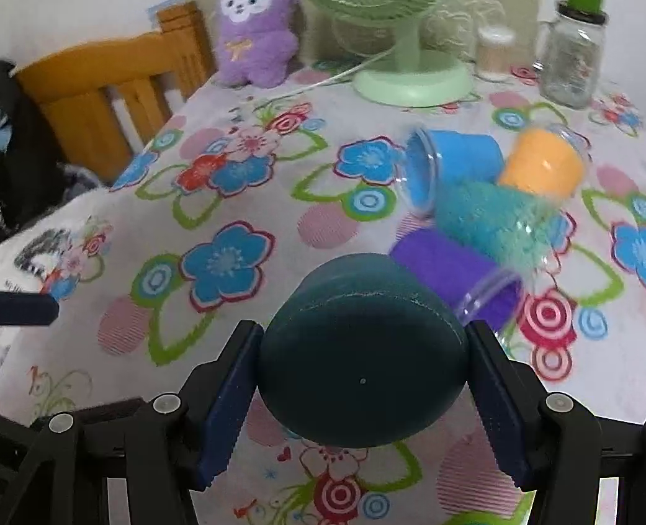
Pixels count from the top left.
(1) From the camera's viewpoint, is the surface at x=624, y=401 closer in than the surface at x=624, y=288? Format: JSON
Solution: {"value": true}
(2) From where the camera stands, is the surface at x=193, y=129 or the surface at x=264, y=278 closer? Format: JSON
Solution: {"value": "surface at x=264, y=278"}
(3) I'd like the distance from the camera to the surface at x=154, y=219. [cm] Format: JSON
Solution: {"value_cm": 37.5}
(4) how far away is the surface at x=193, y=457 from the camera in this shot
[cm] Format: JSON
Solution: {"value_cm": 6.7}
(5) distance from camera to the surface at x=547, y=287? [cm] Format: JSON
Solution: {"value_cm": 25.5}
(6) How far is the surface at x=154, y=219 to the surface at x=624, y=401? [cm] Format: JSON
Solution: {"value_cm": 44.5}
